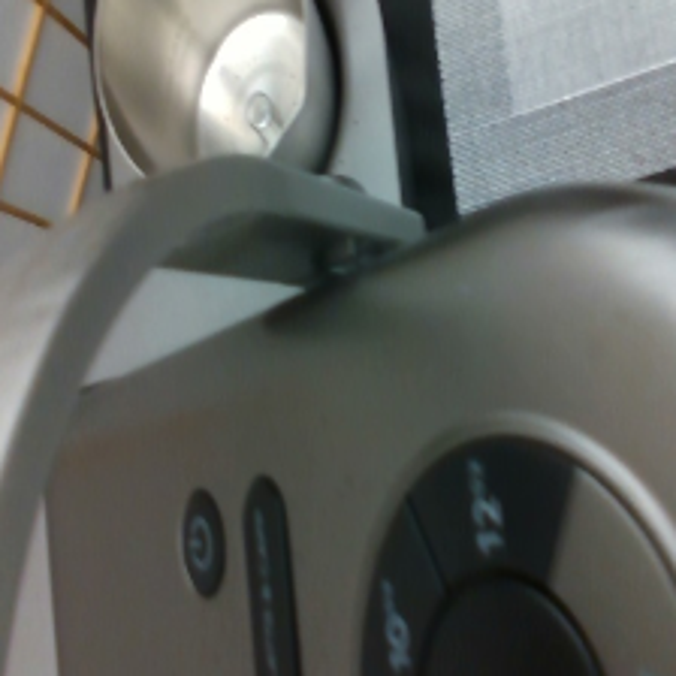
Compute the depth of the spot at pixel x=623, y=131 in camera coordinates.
45.2 cm
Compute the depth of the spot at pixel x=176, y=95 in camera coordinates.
37.2 cm
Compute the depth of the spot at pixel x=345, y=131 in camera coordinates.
34.4 cm
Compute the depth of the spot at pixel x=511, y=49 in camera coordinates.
46.8 cm
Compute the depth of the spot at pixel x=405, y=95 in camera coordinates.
47.7 cm
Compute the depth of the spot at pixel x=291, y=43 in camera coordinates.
38.2 cm
